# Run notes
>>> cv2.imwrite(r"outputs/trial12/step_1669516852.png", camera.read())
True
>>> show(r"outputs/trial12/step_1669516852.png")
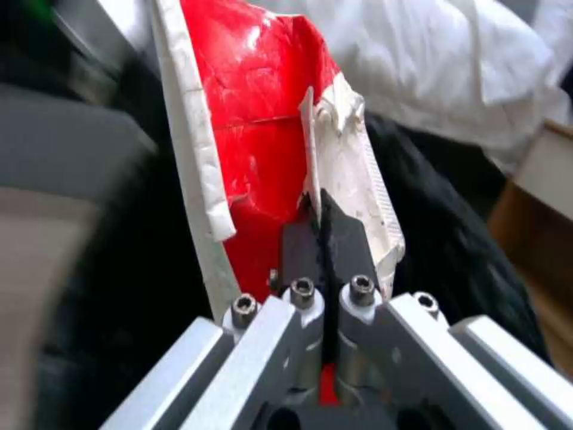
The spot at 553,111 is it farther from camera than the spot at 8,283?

Yes

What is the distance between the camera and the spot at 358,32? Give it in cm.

60.3 cm

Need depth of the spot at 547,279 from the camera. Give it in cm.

102.6 cm

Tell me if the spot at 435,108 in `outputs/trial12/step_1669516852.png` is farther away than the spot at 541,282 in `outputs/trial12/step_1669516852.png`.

No

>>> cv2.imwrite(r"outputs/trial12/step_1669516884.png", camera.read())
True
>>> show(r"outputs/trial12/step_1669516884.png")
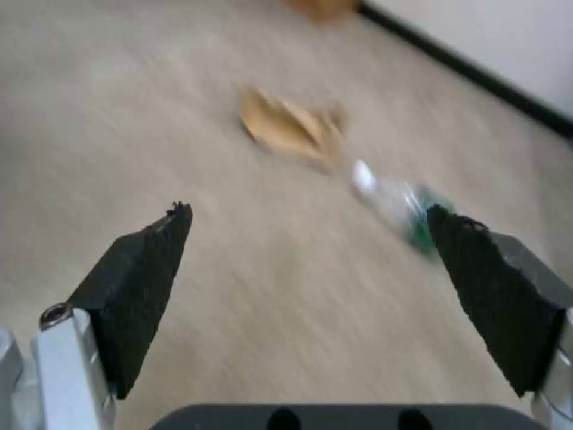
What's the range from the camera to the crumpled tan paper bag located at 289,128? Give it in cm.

47.8 cm

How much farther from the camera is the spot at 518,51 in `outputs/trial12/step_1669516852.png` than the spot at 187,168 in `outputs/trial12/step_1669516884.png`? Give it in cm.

29.5 cm

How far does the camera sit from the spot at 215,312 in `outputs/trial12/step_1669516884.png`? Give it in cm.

28.9 cm

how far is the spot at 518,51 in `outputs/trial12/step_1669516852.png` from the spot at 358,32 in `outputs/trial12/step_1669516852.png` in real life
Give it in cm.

41.4 cm

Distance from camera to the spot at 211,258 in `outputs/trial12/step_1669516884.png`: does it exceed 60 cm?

No

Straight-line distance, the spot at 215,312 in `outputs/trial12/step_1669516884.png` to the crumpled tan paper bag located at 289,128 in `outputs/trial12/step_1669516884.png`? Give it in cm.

27.1 cm

